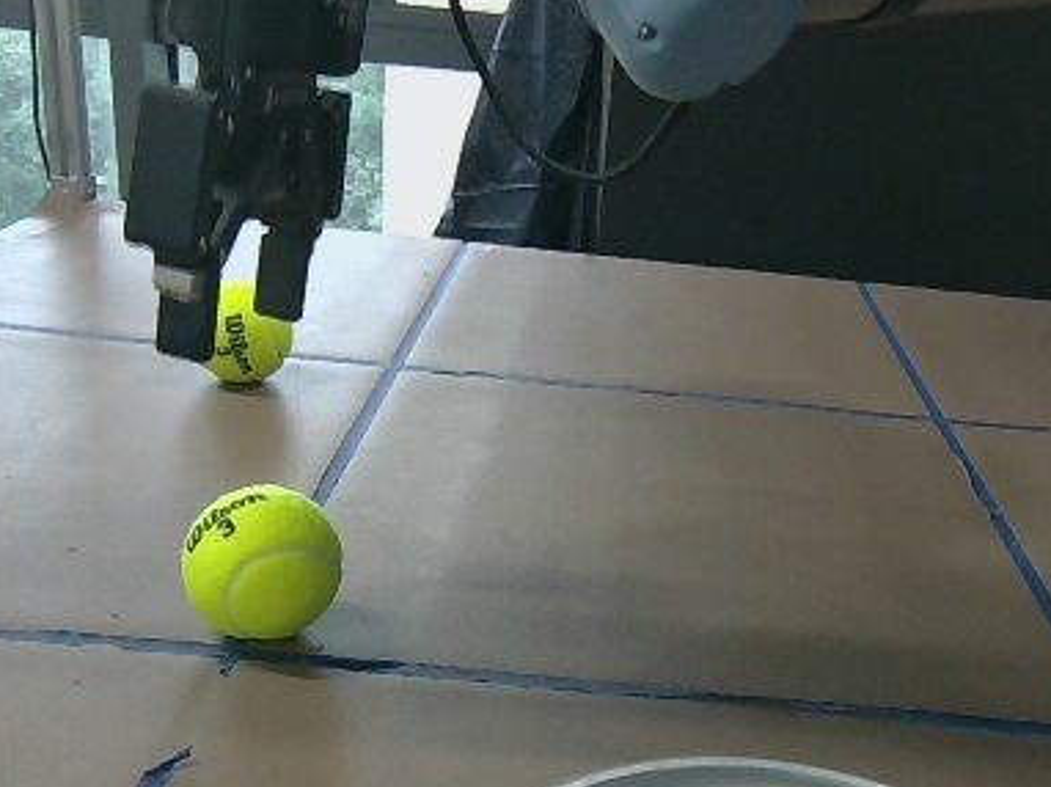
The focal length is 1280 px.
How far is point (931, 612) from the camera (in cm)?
66.2
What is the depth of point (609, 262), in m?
1.27
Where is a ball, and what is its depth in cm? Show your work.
Location: (265, 548)
Edge pixels: (182, 562), (339, 562)
Apparent span = 339 - 182 = 157 px
Real span ≈ 6.5 cm
Distance = focal length · real span / apparent span = 1280 · 6.5 / 157 = 53.0 cm
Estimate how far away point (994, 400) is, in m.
1.00
